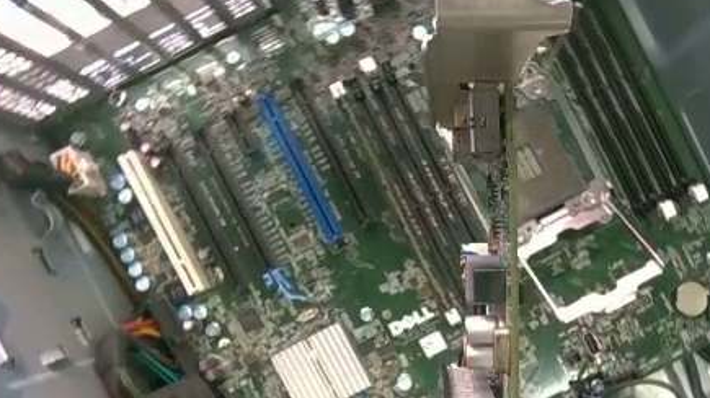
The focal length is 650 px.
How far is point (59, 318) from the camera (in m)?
0.297
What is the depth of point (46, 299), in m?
0.294
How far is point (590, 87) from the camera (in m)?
0.370
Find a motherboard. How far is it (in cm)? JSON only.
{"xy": [281, 194], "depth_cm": 36.8}
